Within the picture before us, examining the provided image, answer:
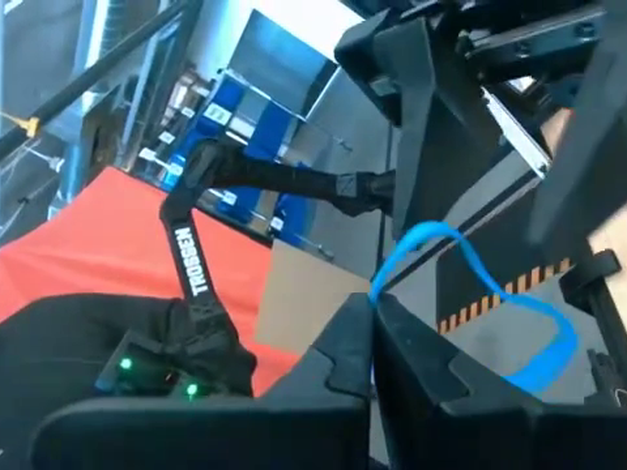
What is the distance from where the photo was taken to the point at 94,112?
418.9cm

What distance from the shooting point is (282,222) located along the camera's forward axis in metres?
3.660

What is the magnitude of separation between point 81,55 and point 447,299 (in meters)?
3.678

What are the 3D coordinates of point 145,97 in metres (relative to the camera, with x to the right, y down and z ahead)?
(-1.633, -1.345, 4.206)

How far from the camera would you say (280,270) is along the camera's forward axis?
238.7cm

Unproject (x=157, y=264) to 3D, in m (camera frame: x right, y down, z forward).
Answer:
(-0.690, 0.131, 1.908)

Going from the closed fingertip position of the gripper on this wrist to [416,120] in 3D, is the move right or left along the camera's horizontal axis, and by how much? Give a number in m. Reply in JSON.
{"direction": "right", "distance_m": 0.020}

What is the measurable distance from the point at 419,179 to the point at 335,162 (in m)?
4.327

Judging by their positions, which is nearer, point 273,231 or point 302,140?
point 273,231

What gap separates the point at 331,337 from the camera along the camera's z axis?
0.255ft

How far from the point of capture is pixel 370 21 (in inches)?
7.05

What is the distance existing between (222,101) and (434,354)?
162.05 inches

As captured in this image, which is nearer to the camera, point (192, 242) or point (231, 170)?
point (192, 242)

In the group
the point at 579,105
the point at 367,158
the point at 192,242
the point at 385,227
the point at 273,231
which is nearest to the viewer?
the point at 579,105

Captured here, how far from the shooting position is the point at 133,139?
433.3 cm

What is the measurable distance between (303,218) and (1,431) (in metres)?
3.360

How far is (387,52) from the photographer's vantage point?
0.161 m

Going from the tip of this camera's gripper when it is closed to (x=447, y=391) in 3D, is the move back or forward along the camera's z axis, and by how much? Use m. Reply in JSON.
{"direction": "back", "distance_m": 0.049}

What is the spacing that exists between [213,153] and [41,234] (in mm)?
1457

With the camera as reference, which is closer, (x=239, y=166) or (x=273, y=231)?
(x=239, y=166)

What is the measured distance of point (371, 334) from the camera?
81 mm

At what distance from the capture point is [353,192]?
719mm

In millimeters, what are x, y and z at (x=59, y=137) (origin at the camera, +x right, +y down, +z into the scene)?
(-2470, -948, 4224)

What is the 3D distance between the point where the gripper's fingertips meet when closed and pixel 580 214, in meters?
0.055

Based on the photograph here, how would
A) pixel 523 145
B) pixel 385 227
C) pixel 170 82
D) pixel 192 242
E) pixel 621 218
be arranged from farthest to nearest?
pixel 170 82
pixel 385 227
pixel 192 242
pixel 523 145
pixel 621 218

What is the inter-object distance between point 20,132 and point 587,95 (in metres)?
3.036

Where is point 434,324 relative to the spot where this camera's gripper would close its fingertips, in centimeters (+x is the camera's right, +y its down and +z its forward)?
(54.8, 39.7, 183.0)
